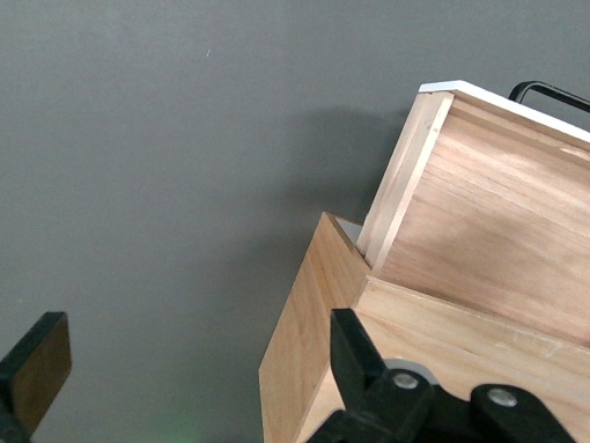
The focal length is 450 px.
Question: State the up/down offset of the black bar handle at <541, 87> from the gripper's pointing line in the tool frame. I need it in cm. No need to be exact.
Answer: up by 12

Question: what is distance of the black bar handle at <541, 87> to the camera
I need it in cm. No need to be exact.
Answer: 43

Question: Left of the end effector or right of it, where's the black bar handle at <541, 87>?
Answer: right

